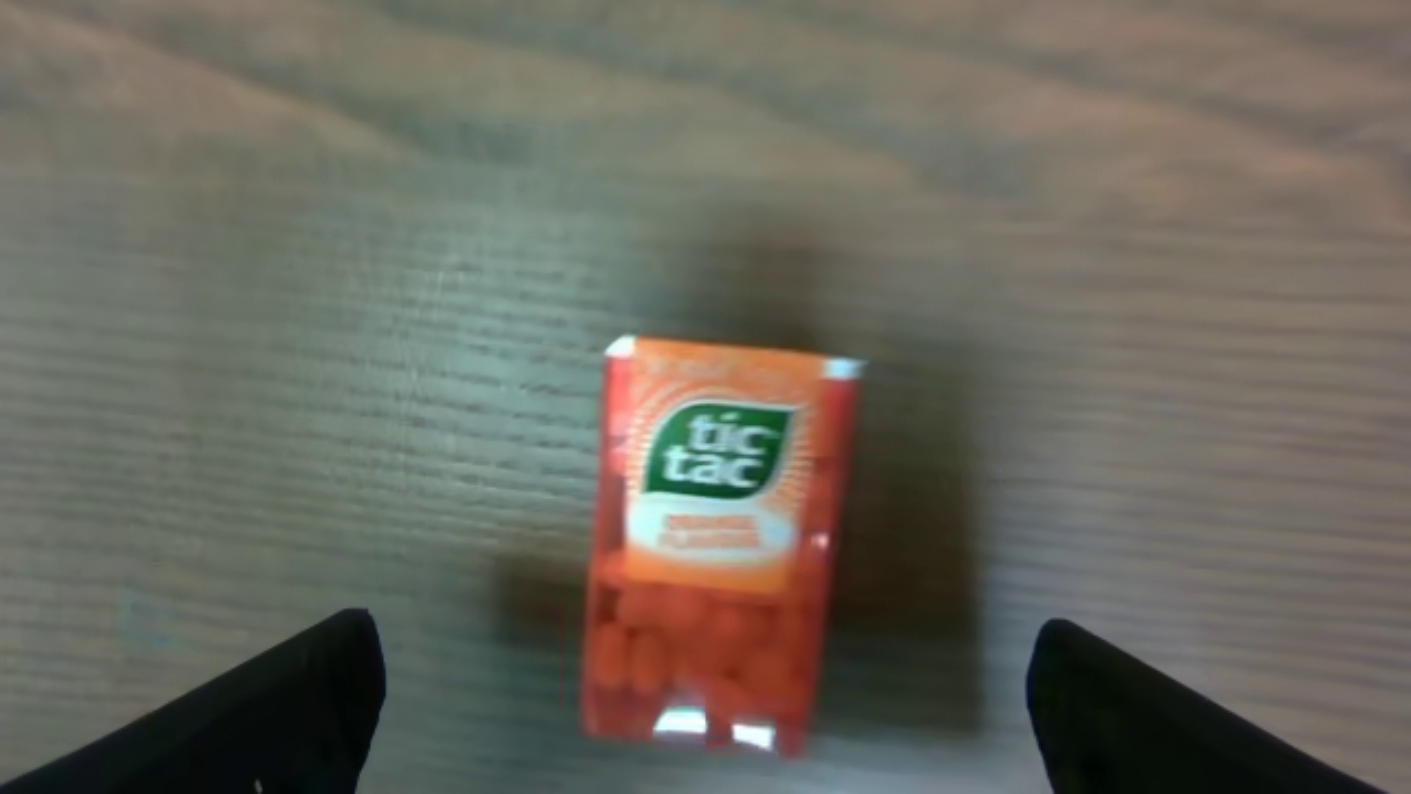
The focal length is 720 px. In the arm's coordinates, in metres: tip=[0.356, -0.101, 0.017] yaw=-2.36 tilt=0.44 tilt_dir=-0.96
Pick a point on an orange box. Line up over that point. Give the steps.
Orange box: pixel (719, 563)
Spot straight below the gripper: (691, 641)
Error right in the picture ≈ 0.003 m
Error up in the picture ≈ 0.012 m
Picture right, in the arm's axes = (cos(yaw), sin(yaw)) = (cos(-2.36), sin(-2.36)) = (-0.710, -0.704)
Picture up, in the arm's axes = (-sin(yaw), cos(yaw)) = (0.704, -0.710)
Move = error right × picture right + error up × picture up = 0.003 × (-0.710, -0.704) + 0.012 × (0.704, -0.710) = (0.006, -0.011) m
Target = tip + move = (0.356, -0.101) + (0.006, -0.011) = (0.362, -0.112) m
Distance to move = √(0.006² + (-0.011)²) = 0.013 m
Lined up before moving (within 0.02 m)? 0.013 < 0.02, so yes
